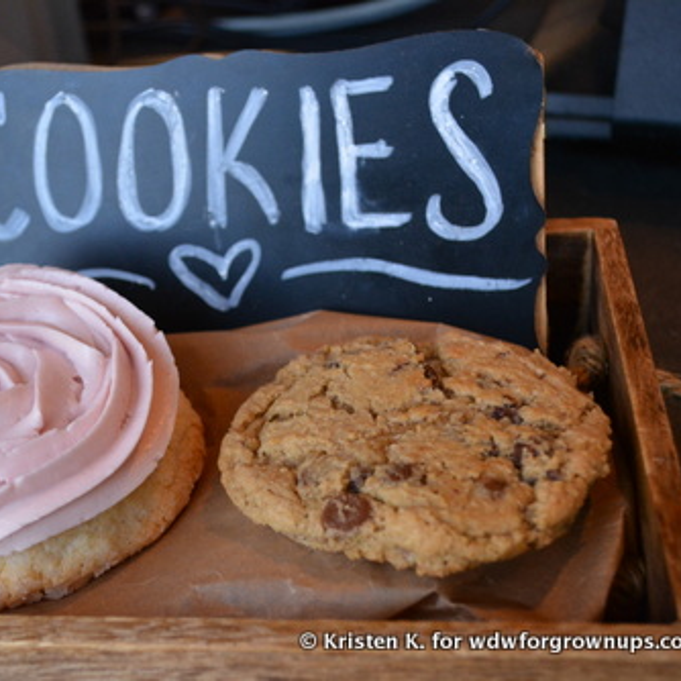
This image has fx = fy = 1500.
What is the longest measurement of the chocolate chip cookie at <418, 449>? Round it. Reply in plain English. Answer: Based on the photo, the length of the chocolate chip cookie at <418, 449> is estimated at 9 centimetres.
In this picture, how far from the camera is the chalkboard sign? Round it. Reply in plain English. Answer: The distance between the lens and the chalkboard sign is 41 centimetres.
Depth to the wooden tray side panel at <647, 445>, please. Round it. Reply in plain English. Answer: The depth of the wooden tray side panel at <647, 445> is 34 centimetres.
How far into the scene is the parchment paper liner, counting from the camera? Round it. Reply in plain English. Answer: The parchment paper liner appears at a camera distance of 35 centimetres.
